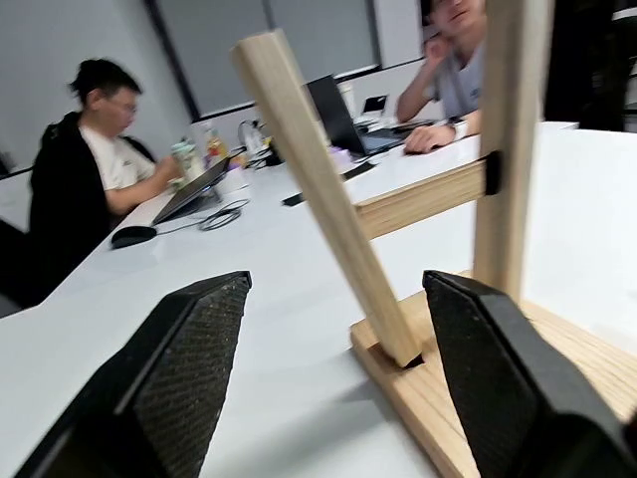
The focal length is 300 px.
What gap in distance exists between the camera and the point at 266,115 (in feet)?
0.439

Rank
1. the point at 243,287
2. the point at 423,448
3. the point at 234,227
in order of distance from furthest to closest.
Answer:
the point at 234,227 > the point at 423,448 > the point at 243,287

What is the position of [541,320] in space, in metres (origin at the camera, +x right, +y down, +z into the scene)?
(0.160, 0.046, 0.228)

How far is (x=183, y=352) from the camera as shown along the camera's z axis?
63mm

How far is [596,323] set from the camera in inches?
9.54

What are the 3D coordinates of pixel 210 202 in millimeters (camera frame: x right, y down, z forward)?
(-347, -166, 885)

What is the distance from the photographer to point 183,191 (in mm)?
972

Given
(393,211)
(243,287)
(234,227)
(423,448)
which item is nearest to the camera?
(243,287)

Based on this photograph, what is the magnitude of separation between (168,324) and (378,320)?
0.144 m

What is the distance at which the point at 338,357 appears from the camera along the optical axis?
0.905 ft

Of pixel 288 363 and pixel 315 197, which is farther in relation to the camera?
pixel 288 363

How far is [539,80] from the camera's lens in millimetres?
143

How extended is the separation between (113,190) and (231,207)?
0.585 meters

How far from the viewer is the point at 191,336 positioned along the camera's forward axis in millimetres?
66

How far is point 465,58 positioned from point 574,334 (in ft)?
3.699

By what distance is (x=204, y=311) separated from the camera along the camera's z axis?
0.234ft

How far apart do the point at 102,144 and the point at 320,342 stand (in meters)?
1.267

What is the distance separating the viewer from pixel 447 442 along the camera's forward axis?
169 mm

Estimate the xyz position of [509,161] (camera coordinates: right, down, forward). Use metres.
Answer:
(0.095, -0.052, 0.160)

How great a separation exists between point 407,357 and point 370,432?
0.059 meters

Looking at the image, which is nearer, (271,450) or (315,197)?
(315,197)

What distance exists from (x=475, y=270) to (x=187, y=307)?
0.609ft

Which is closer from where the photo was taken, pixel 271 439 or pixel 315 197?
pixel 315 197
